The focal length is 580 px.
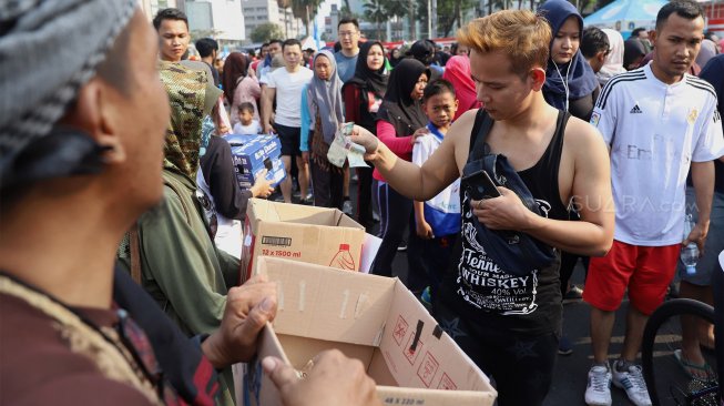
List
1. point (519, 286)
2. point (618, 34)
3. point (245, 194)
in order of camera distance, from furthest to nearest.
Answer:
point (618, 34)
point (245, 194)
point (519, 286)

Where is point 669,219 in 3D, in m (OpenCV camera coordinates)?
(1.63, 0.09, 3.07)

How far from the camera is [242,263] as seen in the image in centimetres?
215

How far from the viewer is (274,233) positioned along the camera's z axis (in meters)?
2.05

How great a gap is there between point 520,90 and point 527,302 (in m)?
0.75

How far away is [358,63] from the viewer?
236 inches

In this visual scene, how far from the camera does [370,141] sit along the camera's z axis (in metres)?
2.30

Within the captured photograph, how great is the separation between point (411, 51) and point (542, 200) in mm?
4480

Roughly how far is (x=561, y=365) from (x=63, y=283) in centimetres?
341

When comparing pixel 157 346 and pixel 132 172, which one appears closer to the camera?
pixel 132 172

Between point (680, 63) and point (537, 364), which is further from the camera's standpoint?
point (680, 63)

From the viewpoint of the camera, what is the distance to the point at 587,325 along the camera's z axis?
159 inches

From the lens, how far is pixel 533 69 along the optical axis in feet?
6.41

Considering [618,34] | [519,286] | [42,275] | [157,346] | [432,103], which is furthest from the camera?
[618,34]

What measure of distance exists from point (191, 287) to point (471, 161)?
3.40ft

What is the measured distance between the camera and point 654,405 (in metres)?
3.09

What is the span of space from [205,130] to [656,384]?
2878mm

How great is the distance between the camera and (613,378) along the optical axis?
11.0 ft

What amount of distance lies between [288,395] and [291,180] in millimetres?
6618

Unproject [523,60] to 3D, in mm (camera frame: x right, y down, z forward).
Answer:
(540, -476, 1929)

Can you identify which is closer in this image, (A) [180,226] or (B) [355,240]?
(A) [180,226]

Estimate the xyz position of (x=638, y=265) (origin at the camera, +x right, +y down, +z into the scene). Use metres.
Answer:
(1.52, 0.34, 3.18)

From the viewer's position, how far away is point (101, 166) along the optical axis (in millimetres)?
685
